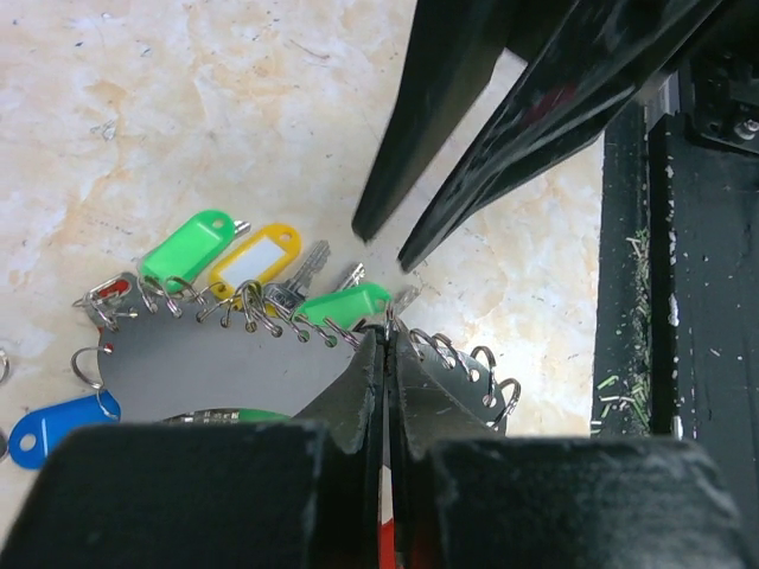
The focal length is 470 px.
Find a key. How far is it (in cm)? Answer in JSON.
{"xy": [286, 295], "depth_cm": 19.0}
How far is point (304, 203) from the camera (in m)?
0.234
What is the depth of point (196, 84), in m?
0.252
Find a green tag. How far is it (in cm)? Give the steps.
Location: (196, 243)
Edge pixels: (158, 279), (223, 214)
Size in pixels = √((223 − 158)² + (279 − 214)²) = 92 px
Physical size ≈ 4.3 cm
Depth = focal length × physical size ÷ size in pixels = 470 × 4.3 ÷ 92 = 22.0 cm
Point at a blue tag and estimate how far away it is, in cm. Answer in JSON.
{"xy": [45, 426], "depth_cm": 17.2}
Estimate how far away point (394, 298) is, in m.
0.222
